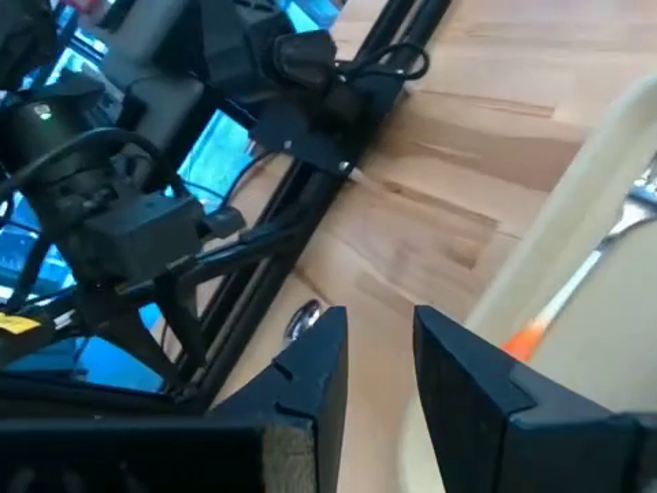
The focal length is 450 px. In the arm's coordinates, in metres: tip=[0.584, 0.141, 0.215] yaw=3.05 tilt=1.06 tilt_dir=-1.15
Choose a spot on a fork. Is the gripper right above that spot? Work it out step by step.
Fork: at (656, 192)
Spot straight below the gripper: (609, 419)
Gap right in the picture ≈ 0.060 m
Gap up in the picture ≈ 0.128 m
Picture right, in the arm's axes = (cos(yaw), sin(yaw)) = (cos(3.05), sin(3.05)) = (-0.996, 0.091)
Picture up, in the arm's axes = (-sin(yaw), cos(yaw)) = (-0.091, -0.996)
Move = gap right × picture right + gap up × picture up = 0.060 × (-0.996, 0.091) + 0.128 × (-0.091, -0.996) = (-0.071, -0.122) m
Target = tip + move = (0.584, 0.141) + (-0.071, -0.122) = (0.513, 0.019) m
Length of the move = √((-0.071)² + (-0.122)²) = 0.141 m
Lined up (within 0.02 m)? 0.141 ≥ 0.02, so no
